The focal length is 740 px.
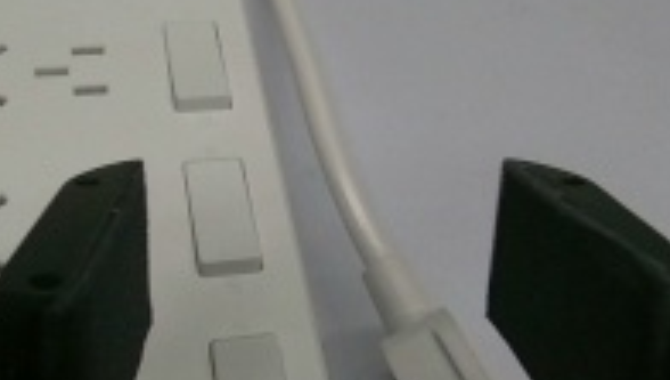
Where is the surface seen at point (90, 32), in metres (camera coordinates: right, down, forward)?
(-0.063, -0.040, 0.186)

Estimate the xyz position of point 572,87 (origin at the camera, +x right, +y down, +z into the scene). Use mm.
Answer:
(74, -32, 241)

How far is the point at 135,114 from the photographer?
17.5 cm

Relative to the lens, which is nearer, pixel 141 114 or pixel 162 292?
pixel 162 292

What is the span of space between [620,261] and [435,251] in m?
0.12

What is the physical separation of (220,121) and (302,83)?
1.09 inches

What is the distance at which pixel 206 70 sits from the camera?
18.5cm

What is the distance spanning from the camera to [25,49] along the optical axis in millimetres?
179

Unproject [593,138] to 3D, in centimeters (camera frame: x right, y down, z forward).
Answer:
(7.7, -1.5, 23.1)

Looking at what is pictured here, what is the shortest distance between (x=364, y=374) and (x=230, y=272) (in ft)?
0.14

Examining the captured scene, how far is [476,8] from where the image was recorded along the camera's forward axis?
25.2cm

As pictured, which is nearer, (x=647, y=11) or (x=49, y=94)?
(x=49, y=94)

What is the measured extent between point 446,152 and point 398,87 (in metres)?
0.03

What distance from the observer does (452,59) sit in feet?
0.78

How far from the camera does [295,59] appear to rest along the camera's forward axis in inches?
7.90

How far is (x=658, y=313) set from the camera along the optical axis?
7.9 cm

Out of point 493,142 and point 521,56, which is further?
point 521,56

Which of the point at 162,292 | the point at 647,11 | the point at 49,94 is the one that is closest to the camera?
the point at 162,292

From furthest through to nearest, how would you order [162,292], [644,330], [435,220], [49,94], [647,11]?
[647,11] → [435,220] → [49,94] → [162,292] → [644,330]

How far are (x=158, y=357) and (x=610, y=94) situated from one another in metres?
0.17

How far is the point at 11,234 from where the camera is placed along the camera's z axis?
6.01 inches

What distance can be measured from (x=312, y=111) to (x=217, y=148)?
2.9 cm

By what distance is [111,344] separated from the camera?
8.3 centimetres
